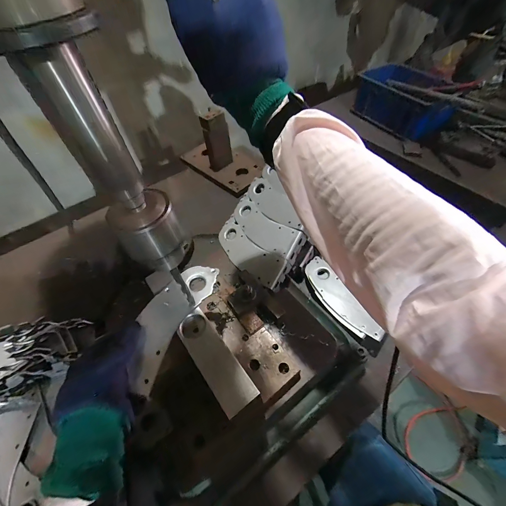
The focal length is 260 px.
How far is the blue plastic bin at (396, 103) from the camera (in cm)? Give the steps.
Edge pixels: (358, 86), (451, 118)
Actual span ≈ 34.3 cm
Span in the image = √((451 - 358)² + (118 - 86)²) = 98 px
Distance from the camera = focal length × actual span / span in the image = 260 × 34.3 / 98 = 91.0 cm
